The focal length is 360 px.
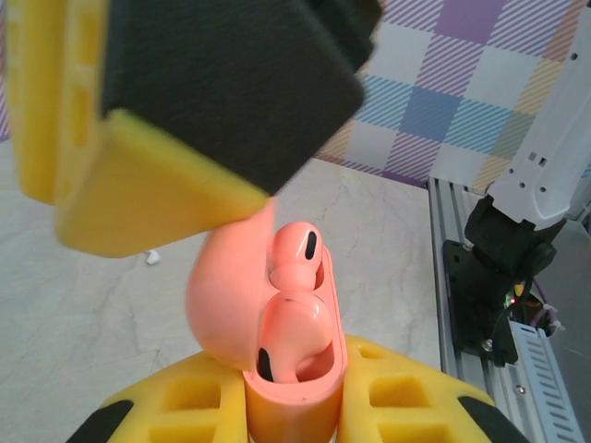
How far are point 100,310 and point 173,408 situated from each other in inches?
14.18

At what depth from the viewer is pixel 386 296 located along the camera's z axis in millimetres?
453

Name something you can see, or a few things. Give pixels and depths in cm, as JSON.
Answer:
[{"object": "pink case", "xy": [287, 406], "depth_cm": 6.2}]

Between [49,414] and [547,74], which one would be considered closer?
[49,414]

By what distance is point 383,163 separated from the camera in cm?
74.6

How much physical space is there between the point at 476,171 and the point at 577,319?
1.074 feet

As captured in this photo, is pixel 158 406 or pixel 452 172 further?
pixel 452 172

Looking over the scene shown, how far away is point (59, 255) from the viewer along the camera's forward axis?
0.420 meters

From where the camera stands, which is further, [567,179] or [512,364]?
[512,364]

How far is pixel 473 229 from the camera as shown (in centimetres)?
41.4

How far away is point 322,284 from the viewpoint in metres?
0.091

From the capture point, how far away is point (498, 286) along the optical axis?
431 millimetres

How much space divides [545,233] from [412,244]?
0.199 metres

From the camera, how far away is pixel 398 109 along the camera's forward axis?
0.680 meters

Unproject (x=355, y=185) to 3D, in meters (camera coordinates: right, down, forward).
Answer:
(0.117, -0.066, 0.656)

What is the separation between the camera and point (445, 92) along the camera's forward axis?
2.111 ft

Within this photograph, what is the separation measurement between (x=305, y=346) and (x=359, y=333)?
0.357m

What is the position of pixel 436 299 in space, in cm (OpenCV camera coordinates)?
(18.9, 10.0, 46.8)
